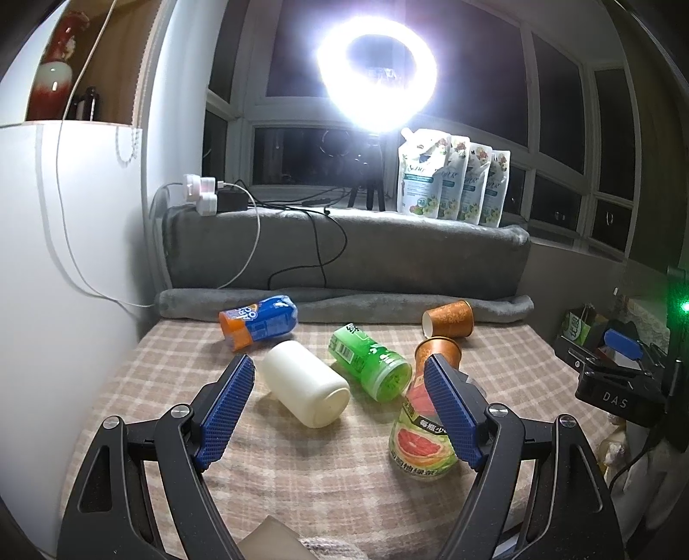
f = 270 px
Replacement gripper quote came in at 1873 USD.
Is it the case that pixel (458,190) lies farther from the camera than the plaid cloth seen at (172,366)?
yes
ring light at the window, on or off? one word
On
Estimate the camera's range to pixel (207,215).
about 444 millimeters
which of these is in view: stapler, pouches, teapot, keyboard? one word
Pouches
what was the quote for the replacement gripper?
The replacement gripper was quoted at 1873 USD.
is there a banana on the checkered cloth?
No, no banana there.
